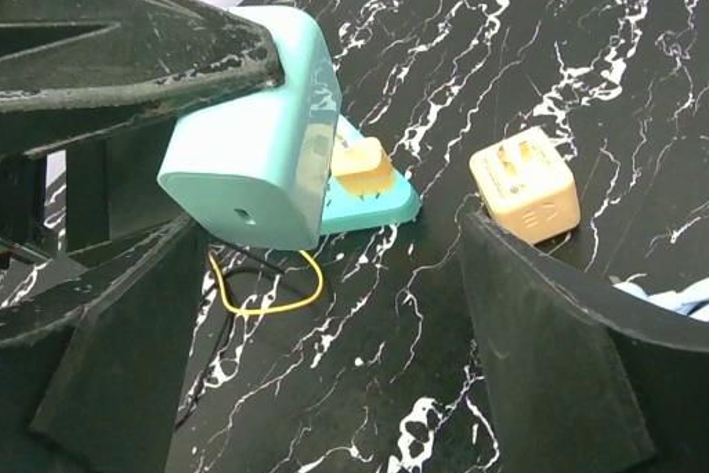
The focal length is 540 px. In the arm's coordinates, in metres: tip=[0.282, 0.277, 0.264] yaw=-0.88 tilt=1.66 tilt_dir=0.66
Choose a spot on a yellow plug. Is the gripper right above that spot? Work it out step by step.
Yellow plug: pixel (524, 181)
Spot straight below the gripper: (332, 227)
Offset right in the picture ≈ 0.065 m
Offset up in the picture ≈ 0.151 m
Picture right, in the arm's axes = (cos(yaw), sin(yaw)) = (cos(-0.88), sin(-0.88)) = (0.637, -0.771)
Picture up, in the arm's axes = (-sin(yaw), cos(yaw)) = (0.771, 0.637)
Move = offset right × picture right + offset up × picture up = 0.065 × (0.637, -0.771) + 0.151 × (0.771, 0.637) = (0.158, 0.046) m
New position = tip + move = (0.282, 0.277) + (0.158, 0.046) = (0.440, 0.323) m
Distance to move = √(0.158² + 0.046²) = 0.165 m
Lined up (within 0.02 m)? 0.165 ≥ 0.02, so no
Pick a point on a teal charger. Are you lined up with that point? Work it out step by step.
Teal charger: pixel (245, 168)
Spot straight below the gripper: (332, 227)
Offset right in the picture ≈ 0.002 m
Offset up in the picture ≈ -0.023 m (as if seen from straight overhead; perspective puts the point's pixel above the landing spot)
Picture right, in the arm's axes = (cos(yaw), sin(yaw)) = (cos(-0.88), sin(-0.88)) = (0.637, -0.771)
Picture up, in the arm's axes = (-sin(yaw), cos(yaw)) = (0.771, 0.637)
Move = offset right × picture right + offset up × picture up = 0.002 × (0.637, -0.771) + (-0.023) × (0.771, 0.637) = (-0.016, -0.016) m
New position = tip + move = (0.282, 0.277) + (-0.016, -0.016) = (0.266, 0.261) m
Distance to move = √((-0.016)² + (-0.016)²) = 0.023 m
Lined up (within 0.02 m)? 0.023 ≥ 0.02, so no
